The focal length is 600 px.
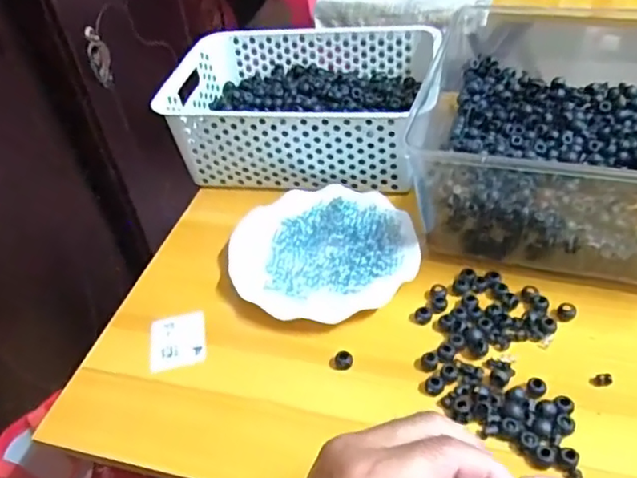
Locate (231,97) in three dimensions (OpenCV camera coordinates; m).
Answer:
(-0.112, -0.183, 0.781)

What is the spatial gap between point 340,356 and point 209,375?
0.119m

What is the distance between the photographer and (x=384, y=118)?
607 millimetres

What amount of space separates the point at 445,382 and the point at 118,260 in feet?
2.166

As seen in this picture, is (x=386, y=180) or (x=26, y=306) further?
(x=26, y=306)

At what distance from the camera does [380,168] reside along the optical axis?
655 mm

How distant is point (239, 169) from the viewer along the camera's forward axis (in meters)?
0.693

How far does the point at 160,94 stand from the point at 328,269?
288mm

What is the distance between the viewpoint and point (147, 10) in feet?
3.337

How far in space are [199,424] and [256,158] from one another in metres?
0.297

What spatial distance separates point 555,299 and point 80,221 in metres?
0.700

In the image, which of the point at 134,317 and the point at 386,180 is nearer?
the point at 134,317

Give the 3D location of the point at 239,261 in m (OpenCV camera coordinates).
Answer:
(-0.079, 0.022, 0.606)

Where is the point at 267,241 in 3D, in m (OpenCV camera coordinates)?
(-0.053, 0.002, 0.625)

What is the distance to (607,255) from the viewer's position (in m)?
0.519

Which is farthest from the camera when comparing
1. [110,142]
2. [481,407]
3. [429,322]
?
[110,142]

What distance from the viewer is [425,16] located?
41.03 inches

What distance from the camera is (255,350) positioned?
542 millimetres

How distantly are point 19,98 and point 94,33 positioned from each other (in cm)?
15.1

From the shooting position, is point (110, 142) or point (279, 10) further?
point (279, 10)

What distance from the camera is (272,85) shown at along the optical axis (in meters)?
0.775

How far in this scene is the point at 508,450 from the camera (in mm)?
448

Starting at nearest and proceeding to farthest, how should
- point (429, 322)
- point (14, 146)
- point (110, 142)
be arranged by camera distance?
point (429, 322), point (14, 146), point (110, 142)
